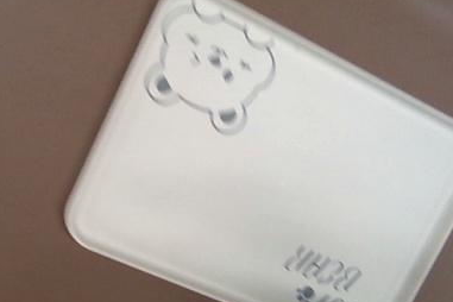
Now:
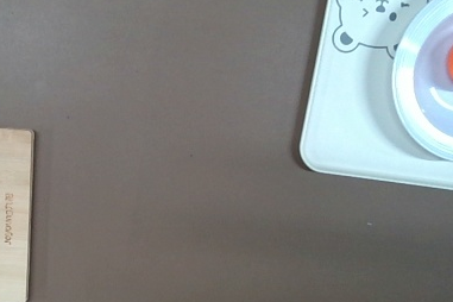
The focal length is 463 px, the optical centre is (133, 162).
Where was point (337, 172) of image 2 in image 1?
[110, 253]
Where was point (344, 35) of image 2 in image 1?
[162, 80]
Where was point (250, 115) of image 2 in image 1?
[15, 149]
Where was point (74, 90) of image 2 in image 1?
out of view
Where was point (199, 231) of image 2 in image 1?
out of view
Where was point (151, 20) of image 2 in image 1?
out of view
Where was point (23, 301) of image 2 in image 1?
out of view
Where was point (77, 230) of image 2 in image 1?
out of view
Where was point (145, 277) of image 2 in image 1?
out of view
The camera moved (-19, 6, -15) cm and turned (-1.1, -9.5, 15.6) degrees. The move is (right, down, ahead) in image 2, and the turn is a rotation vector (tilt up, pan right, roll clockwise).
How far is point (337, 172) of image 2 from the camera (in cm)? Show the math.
Same point in image 1: (110, 253)
Lens distortion: small
With the camera's turn undone = (110, 253) rotated by (1.1, 9.5, -15.6) degrees = (210, 237)
Parallax in x = 210 - 337 = -127 px
Pixels from centre = 210 - 133 = 77 px
Depth = (focal length * move right - pixels from centre * move ahead) / parallax = (463 * (-19) - 77 * (-15)) / (-127) = (-8797 - (-1155)) / (-127) = -7642 / (-127) = 60.2 cm
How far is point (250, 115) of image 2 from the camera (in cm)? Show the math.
Same point in image 1: (15, 149)
Lens distortion: small
With the camera's turn undone = (15, 149) rotated by (1.1, 9.5, -15.6) degrees = (93, 162)
Parallax in x = 93 - 250 = -157 px
Pixels from centre = 93 - 133 = -40 px
Depth = (focal length * move right - pixels from centre * move ahead) / parallax = (463 * (-19) - (-40) * (-15)) / (-157) = (-8797 - 600) / (-157) = -9397 / (-157) = 59.9 cm
